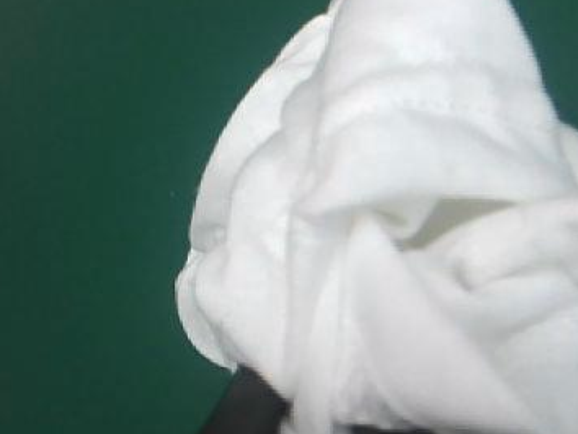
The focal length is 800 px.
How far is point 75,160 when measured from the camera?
14.52 inches

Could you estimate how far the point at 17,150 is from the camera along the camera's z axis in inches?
15.86

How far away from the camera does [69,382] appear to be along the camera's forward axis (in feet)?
1.100

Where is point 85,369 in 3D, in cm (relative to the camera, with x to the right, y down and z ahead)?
(-8.2, 6.2, 33.0)

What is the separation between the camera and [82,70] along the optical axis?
38.2 centimetres

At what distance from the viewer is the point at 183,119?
328mm

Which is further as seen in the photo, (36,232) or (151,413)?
(36,232)

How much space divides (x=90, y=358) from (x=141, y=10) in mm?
155

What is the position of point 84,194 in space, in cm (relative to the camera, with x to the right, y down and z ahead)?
(-9.1, -1.0, 35.8)

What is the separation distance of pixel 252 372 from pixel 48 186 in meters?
0.289

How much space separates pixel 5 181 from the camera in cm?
40.3

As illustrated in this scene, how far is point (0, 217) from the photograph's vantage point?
39.9 centimetres

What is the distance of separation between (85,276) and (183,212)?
60mm

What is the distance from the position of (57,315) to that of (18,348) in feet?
0.100

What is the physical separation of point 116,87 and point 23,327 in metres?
0.116

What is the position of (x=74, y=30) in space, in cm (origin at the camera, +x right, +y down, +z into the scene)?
(-10.4, -9.1, 39.4)

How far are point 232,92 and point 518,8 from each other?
0.116m

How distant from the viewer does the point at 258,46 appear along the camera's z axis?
31.0 cm

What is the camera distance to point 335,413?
0.320 feet
